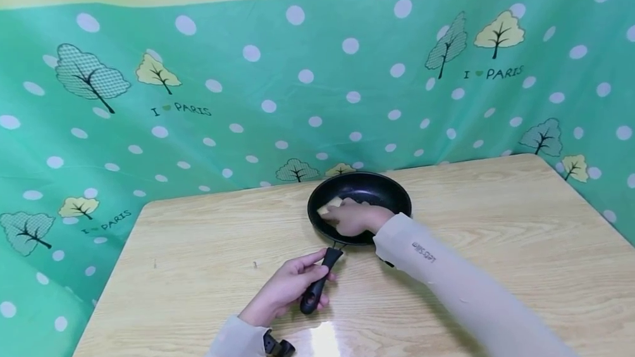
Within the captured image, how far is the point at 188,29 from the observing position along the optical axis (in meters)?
0.437

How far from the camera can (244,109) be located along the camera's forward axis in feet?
1.809

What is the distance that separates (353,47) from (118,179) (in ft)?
1.970

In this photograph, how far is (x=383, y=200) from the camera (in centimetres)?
66.6

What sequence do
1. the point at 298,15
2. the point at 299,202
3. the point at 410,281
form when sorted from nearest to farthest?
the point at 298,15, the point at 410,281, the point at 299,202

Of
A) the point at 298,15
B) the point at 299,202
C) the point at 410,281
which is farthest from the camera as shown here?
the point at 299,202

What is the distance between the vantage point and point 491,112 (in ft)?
2.051

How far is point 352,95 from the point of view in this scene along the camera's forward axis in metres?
0.548

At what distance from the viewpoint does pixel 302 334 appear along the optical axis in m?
0.469

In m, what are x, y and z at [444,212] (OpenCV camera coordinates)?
(0.271, 0.081, 0.619)

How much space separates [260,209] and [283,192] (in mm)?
75

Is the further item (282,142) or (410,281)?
(282,142)

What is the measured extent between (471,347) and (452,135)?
0.472m

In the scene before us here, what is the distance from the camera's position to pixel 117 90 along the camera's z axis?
1.693 feet

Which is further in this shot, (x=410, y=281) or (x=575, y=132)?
(x=575, y=132)

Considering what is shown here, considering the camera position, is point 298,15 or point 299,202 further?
point 299,202

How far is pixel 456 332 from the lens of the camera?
0.445 meters

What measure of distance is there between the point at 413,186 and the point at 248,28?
19.01 inches

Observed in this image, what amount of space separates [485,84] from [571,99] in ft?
0.646

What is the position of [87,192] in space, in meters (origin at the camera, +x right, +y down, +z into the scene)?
(-0.514, 0.035, 0.665)

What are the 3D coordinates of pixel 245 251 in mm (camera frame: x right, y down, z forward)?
(-150, 166, 605)

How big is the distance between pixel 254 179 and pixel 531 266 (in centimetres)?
60.4

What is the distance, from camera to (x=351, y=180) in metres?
0.679
